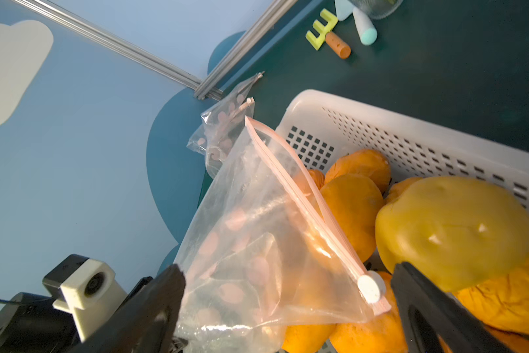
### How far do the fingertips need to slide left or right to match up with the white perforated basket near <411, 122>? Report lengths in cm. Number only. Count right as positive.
10.0

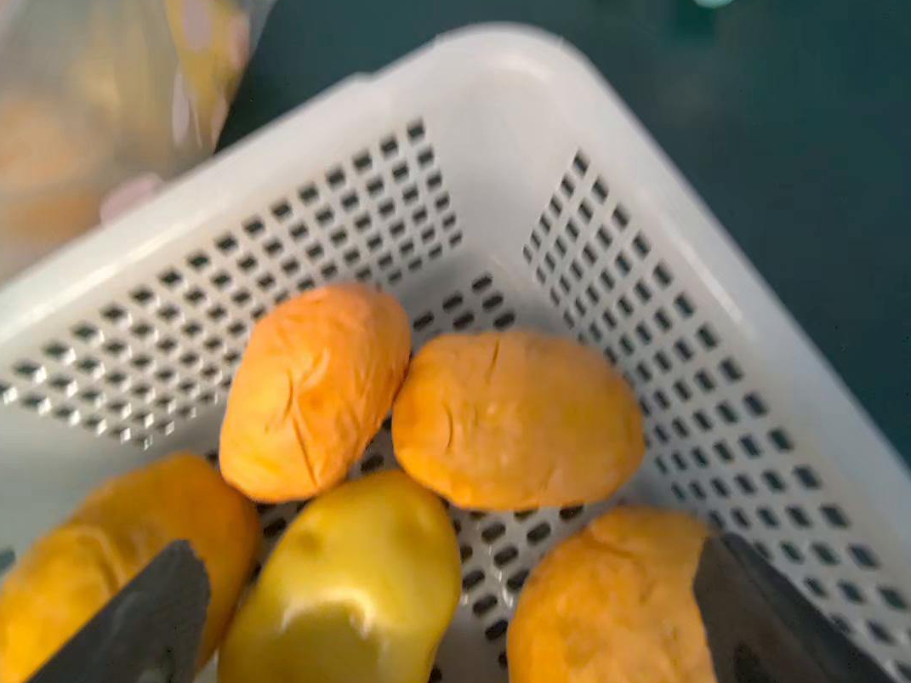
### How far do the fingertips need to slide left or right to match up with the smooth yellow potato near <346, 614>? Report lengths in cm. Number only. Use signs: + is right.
-3.2

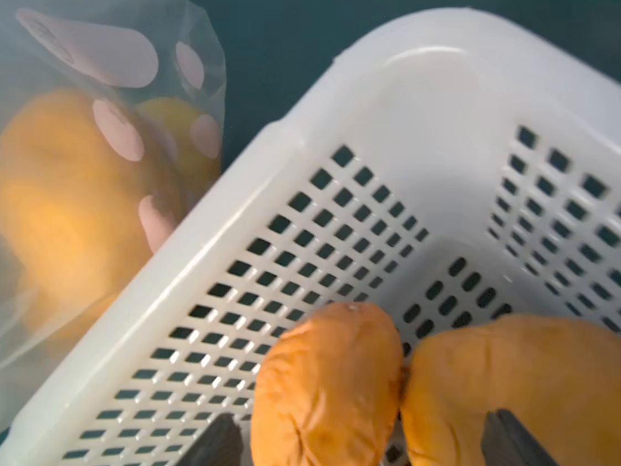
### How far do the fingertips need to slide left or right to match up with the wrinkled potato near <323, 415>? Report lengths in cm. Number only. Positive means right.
-1.1

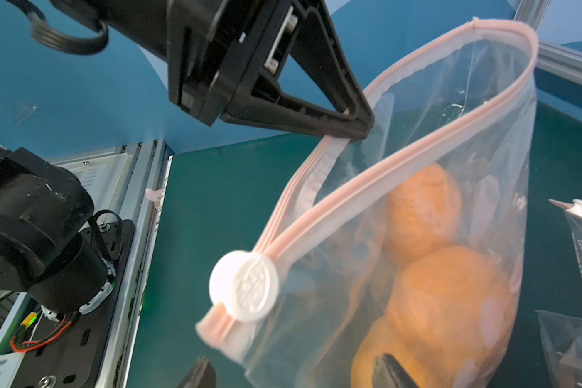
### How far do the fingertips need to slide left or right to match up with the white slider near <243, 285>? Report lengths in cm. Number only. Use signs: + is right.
-1.5

